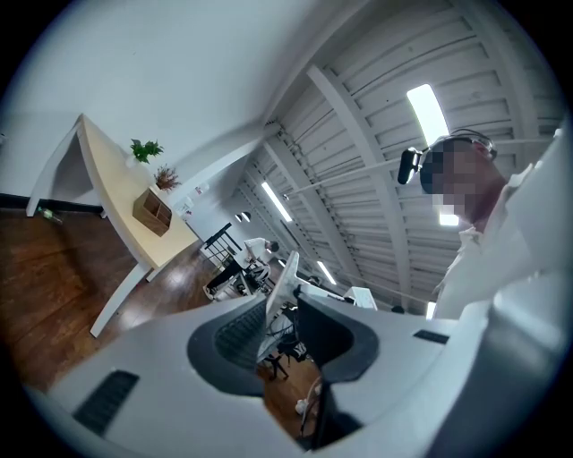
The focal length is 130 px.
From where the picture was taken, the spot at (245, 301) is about 0.09 metres away.
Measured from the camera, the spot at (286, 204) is 4.00 metres away.
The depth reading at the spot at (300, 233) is 4.52 metres.
